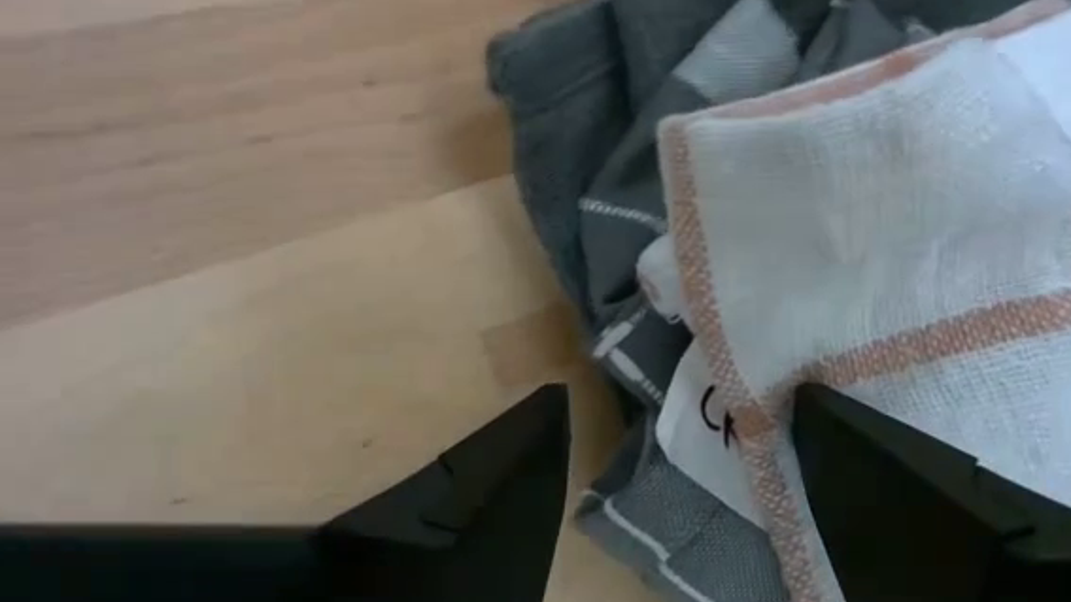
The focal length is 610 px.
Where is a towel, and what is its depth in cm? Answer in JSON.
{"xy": [937, 206], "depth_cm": 9.6}
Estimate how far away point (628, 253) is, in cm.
11.6
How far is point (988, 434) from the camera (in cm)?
9.8
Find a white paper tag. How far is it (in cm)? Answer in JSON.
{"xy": [694, 431], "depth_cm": 10.9}
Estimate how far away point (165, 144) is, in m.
0.107
